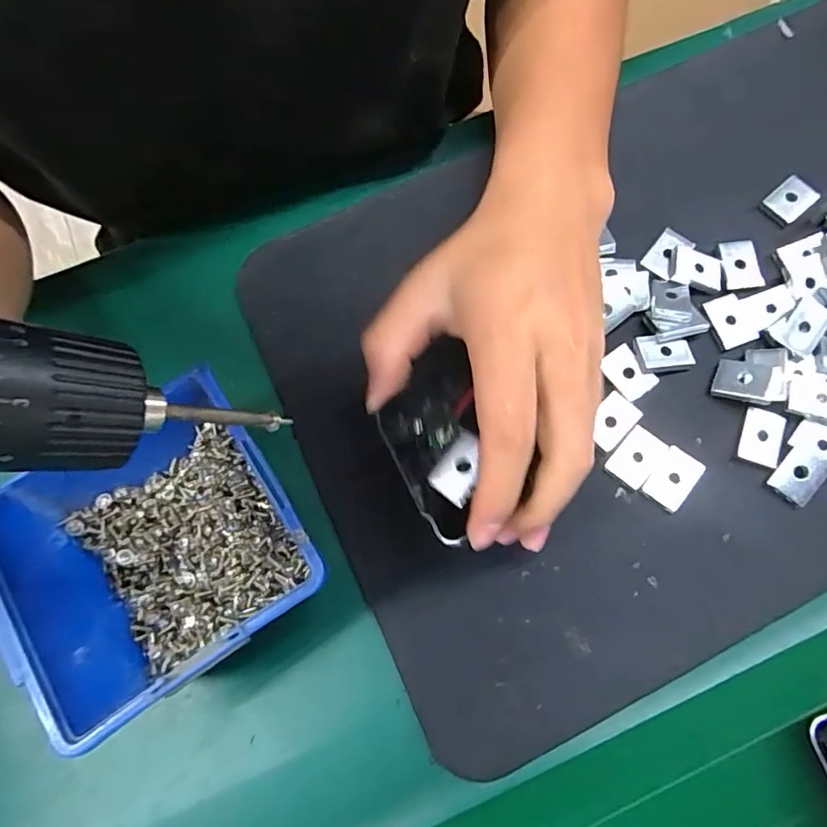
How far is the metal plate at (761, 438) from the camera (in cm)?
26.6
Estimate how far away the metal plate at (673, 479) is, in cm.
25.9
